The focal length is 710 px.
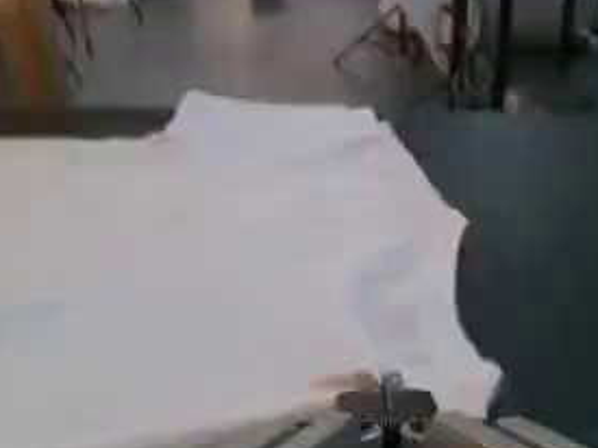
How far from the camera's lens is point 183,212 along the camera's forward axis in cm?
50.6

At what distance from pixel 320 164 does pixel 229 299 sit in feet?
0.622

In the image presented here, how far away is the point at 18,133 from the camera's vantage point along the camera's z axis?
664 mm

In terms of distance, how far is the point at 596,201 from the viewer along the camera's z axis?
1.616 feet

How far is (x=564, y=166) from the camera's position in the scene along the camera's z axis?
0.540 meters

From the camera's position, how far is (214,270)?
0.435 m

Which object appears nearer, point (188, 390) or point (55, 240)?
point (188, 390)

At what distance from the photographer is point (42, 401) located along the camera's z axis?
0.334 meters

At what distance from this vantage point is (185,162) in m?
0.584

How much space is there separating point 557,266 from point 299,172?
0.215 meters

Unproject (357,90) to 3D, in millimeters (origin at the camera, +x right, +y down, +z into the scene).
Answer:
(272, -611, 3240)

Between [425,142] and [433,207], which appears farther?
[425,142]

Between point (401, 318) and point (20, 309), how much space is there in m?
0.214

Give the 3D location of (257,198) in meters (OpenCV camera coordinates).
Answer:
(-0.029, -0.018, 0.519)

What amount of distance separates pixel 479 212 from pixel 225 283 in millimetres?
185

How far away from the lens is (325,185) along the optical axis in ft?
1.743
